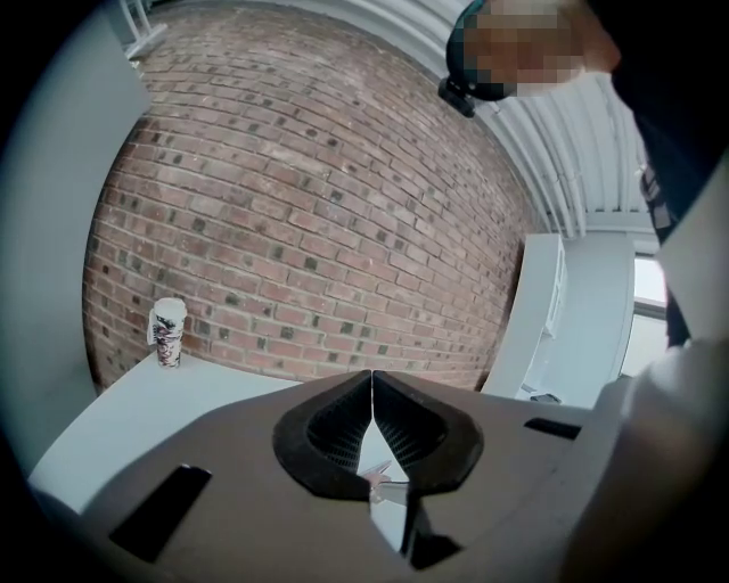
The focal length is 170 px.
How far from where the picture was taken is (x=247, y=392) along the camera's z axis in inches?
14.87

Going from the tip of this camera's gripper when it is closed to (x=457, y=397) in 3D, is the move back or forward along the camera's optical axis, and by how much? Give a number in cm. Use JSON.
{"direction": "back", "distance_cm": 4.1}

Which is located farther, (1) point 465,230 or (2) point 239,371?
(1) point 465,230

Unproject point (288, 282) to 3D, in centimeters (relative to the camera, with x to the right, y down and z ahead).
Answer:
(-23.7, -1.9, 48.4)

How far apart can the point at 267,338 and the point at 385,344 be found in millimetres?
428

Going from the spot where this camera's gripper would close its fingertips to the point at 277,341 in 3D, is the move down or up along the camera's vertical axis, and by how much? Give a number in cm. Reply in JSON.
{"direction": "down", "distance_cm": 11.0}

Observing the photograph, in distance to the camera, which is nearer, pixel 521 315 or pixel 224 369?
pixel 224 369

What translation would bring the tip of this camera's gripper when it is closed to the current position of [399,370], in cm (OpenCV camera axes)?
(12.8, 30.8, 60.2)

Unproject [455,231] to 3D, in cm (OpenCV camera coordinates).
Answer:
(40.5, -27.0, 73.3)

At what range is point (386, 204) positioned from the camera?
576mm

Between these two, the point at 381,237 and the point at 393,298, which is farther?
the point at 393,298

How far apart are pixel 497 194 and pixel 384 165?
84.8 cm

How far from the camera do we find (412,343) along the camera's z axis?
28.31 inches

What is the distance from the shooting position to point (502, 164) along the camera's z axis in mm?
893

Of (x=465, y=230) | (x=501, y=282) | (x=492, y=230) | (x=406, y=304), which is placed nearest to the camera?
(x=406, y=304)

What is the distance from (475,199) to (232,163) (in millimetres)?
1066

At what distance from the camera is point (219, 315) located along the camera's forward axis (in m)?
0.41

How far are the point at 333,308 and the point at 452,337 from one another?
65.3 cm

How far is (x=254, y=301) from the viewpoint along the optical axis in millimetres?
450

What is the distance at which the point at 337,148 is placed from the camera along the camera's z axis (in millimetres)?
474

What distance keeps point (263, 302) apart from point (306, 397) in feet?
1.58

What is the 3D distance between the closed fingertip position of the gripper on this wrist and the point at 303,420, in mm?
65

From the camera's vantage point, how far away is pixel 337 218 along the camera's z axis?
515 mm

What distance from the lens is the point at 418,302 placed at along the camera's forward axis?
697 millimetres

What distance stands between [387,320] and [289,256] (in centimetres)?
41.1

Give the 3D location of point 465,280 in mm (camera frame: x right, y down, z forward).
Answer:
(494, -43, 809)

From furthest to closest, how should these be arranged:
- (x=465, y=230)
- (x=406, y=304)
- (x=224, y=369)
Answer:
(x=465, y=230) > (x=406, y=304) > (x=224, y=369)
